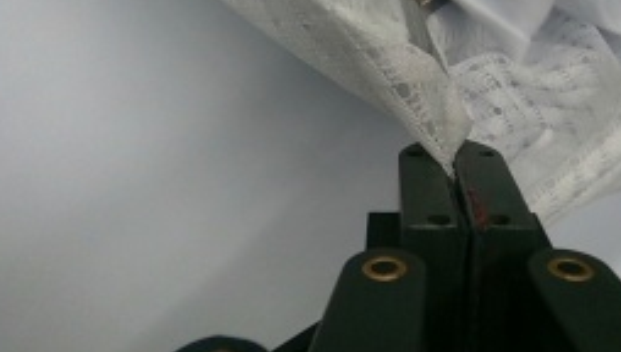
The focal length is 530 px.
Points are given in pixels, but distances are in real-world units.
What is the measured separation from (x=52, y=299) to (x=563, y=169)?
14.7cm

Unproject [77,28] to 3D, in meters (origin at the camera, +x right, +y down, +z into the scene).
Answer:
(-0.076, -0.049, 0.187)

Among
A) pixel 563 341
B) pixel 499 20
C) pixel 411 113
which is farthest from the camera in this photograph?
pixel 499 20

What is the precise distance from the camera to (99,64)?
0.183m

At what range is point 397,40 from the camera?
0.097 metres

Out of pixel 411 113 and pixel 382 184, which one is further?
pixel 382 184

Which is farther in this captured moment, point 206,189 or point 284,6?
point 206,189

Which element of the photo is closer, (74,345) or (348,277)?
(348,277)

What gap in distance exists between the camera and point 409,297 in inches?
2.64

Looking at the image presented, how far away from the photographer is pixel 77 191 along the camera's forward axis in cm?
17.0

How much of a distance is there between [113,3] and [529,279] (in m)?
0.170

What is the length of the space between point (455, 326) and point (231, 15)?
5.58 inches

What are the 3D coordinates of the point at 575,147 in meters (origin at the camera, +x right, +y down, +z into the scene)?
(0.074, -0.008, 0.139)

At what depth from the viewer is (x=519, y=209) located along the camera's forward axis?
8.1cm

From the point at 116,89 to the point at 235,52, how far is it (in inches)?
1.55

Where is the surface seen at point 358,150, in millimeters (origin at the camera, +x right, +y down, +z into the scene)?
(16, -8, 172)

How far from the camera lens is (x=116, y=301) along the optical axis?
16.1cm

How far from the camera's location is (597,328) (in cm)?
5.7

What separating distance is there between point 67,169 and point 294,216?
69 mm

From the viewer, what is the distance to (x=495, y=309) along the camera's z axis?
7.8 centimetres

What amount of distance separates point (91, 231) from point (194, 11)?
0.261 feet

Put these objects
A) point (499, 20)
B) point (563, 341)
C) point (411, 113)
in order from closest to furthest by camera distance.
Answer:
point (563, 341), point (411, 113), point (499, 20)

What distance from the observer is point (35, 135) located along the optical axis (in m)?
0.176
